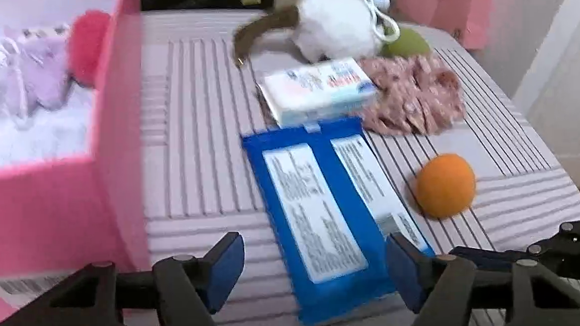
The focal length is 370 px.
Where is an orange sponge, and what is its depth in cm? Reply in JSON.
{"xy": [445, 185], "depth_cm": 21.9}
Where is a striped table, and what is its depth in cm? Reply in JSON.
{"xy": [188, 105], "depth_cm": 26.5}
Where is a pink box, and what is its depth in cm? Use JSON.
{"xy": [23, 195], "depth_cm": 7.7}
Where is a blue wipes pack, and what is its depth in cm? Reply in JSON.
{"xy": [322, 205], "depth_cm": 20.8}
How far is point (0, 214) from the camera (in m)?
0.077
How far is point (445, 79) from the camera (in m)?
0.288
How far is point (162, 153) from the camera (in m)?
0.230
